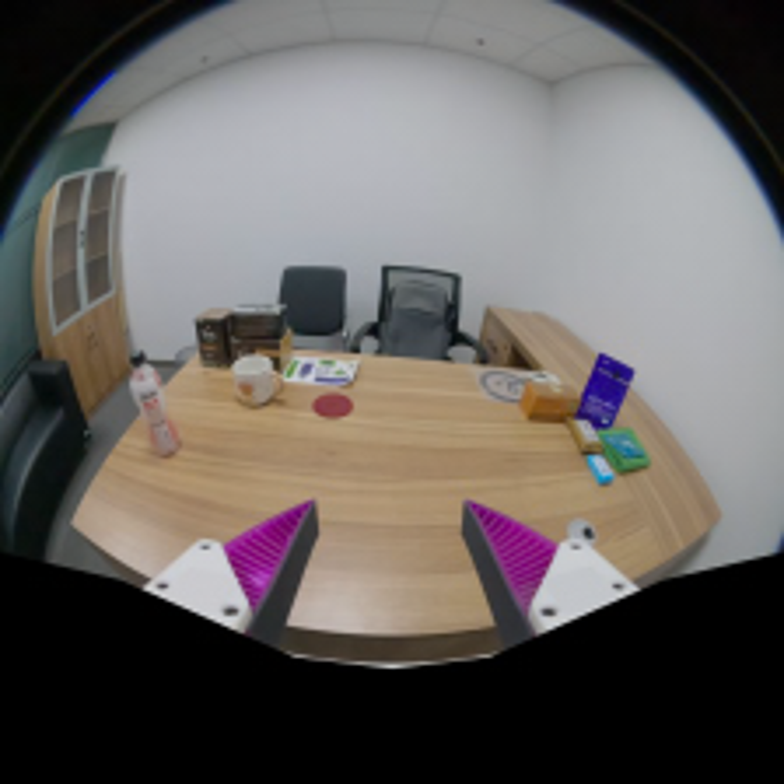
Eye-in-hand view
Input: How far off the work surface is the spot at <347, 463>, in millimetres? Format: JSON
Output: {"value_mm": 0}
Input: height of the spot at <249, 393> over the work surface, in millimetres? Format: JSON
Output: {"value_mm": 42}
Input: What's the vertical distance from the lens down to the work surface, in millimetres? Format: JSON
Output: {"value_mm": 408}
